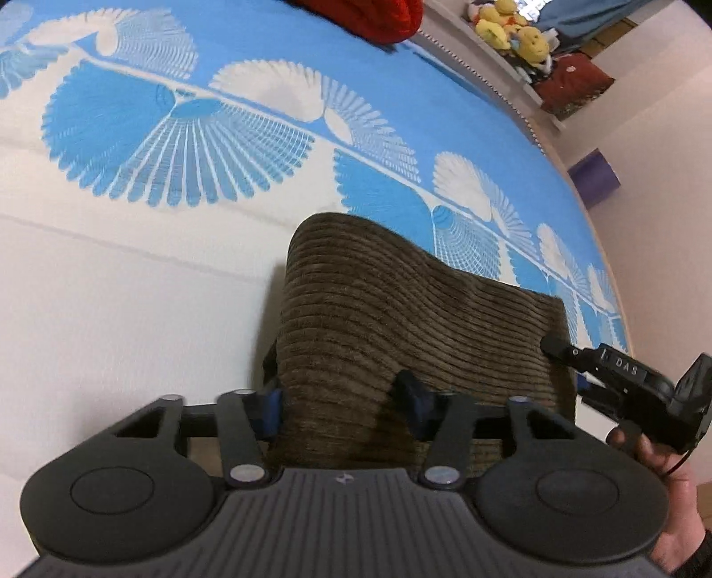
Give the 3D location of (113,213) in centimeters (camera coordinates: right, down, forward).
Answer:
(-15.4, -5.5, 17.2)

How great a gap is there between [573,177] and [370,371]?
1.47 m

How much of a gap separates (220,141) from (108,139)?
9.7cm

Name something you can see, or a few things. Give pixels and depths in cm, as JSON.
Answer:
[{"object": "bedspread", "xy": [111, 311], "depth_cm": 15.4}]

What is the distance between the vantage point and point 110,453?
0.06m

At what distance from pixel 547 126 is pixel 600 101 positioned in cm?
31.2

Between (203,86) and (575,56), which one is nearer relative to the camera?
(203,86)

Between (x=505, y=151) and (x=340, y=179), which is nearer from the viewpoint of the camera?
(x=340, y=179)

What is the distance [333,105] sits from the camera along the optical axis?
35.5 cm

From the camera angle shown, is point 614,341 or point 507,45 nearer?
point 614,341

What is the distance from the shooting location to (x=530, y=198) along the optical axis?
2.106ft

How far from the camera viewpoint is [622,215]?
1035mm

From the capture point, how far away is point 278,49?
352mm

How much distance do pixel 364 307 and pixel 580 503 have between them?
116 millimetres

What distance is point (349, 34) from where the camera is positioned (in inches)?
20.38

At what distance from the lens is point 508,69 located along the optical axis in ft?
3.15

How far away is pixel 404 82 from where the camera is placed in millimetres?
526

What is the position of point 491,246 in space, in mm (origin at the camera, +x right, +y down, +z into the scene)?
(196, -69, 420)
